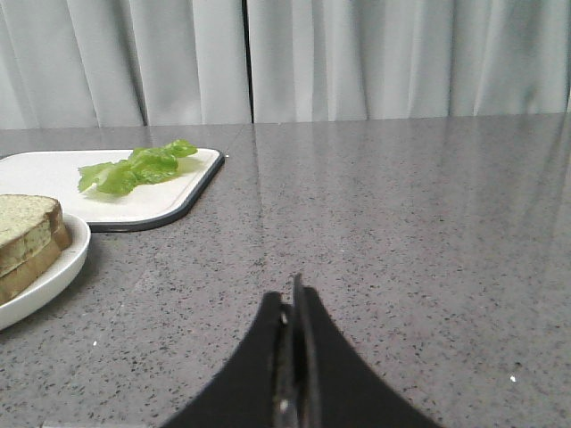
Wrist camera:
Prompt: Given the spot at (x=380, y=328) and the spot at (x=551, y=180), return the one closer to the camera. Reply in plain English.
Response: Looks like the spot at (x=380, y=328).

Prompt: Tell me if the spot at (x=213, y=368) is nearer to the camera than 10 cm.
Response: no

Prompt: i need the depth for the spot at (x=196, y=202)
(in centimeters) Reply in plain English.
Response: It's 45 cm away.

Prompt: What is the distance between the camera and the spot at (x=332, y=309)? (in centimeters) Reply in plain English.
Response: About 28 cm from the camera.

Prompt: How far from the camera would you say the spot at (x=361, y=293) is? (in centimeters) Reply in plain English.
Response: It's roughly 29 cm from the lens.

